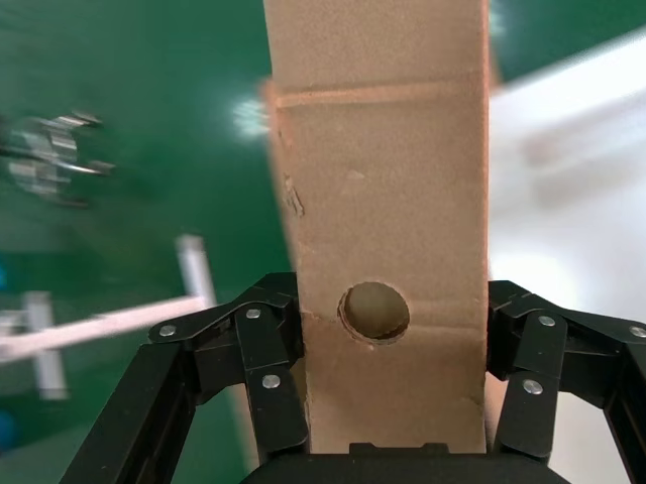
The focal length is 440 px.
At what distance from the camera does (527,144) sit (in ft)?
1.79

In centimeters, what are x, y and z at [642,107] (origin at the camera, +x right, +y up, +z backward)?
(37.1, 15.7, -49.3)

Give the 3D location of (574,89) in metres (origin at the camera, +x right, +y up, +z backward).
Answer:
(0.306, 0.186, -0.521)

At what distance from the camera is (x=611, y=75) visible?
1.656ft

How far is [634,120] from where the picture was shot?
49.7 centimetres

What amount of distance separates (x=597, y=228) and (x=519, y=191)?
0.328 ft

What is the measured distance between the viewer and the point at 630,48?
495 mm

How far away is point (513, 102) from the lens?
0.55 metres

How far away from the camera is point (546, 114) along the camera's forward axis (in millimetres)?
535

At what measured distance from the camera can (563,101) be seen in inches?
20.72

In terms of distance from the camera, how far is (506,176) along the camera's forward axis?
55.8 centimetres

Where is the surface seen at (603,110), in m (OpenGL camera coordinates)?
(0.334, 0.157, -0.510)

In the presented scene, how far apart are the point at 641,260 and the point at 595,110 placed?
0.19 meters

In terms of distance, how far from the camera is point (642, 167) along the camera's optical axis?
494 millimetres
